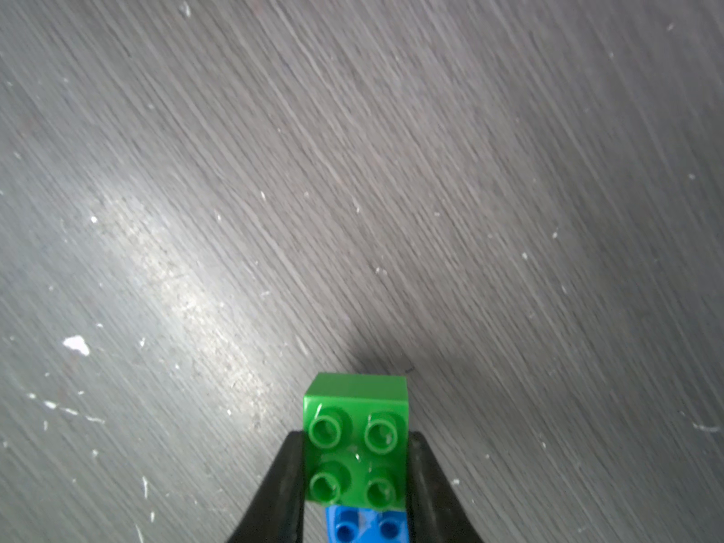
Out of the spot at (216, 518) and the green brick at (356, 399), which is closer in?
The green brick at (356, 399) is nearer the lens.
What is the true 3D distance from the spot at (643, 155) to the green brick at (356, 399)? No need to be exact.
It's about 14 centimeters.
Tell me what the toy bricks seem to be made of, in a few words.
Hard, shiny plastic
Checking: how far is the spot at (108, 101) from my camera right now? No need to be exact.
It's about 12 centimeters away.
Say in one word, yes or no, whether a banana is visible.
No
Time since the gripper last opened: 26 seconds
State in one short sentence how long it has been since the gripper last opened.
It has been 26 seconds since the gripper last opened.
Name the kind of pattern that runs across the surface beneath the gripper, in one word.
Woodgrain
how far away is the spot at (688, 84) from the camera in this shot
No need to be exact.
I'd say 12 centimeters.
